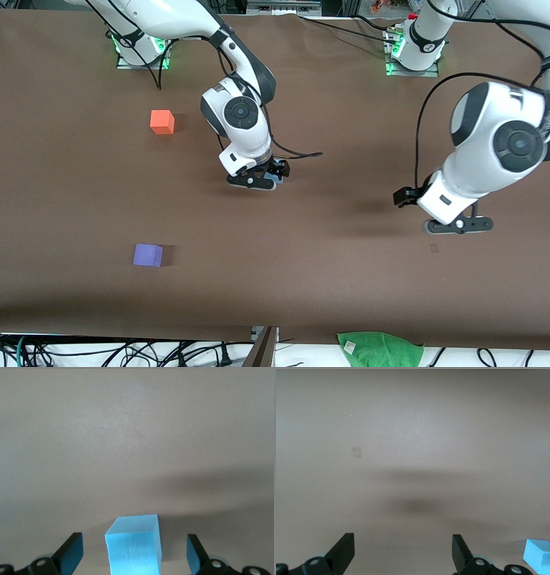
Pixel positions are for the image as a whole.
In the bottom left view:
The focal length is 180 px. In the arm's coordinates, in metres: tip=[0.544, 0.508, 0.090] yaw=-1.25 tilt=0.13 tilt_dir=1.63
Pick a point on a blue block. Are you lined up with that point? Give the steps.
Blue block: pixel (134, 547)
Going straight down, the gripper lands at: (148, 508)
Offset right in the picture ≈ -0.009 m
Offset up in the picture ≈ -0.027 m
Picture right, in the arm's axes = (cos(yaw), sin(yaw)) = (cos(-1.25), sin(-1.25)) = (0.315, -0.949)
Picture up, in the arm's axes = (-sin(yaw), cos(yaw)) = (0.949, 0.315)
Move = offset right × picture right + offset up × picture up = -0.009 × (0.315, -0.949) + (-0.027) × (0.949, 0.315) = (-0.028, 0.000) m
New position = tip + move = (0.544, 0.508) + (-0.028, 0.000) = (0.516, 0.508) m
Length of the move = √((-0.028)² + 0.000²) = 0.028 m
Lined up (within 0.02 m)? 0.028 ≥ 0.02, so no
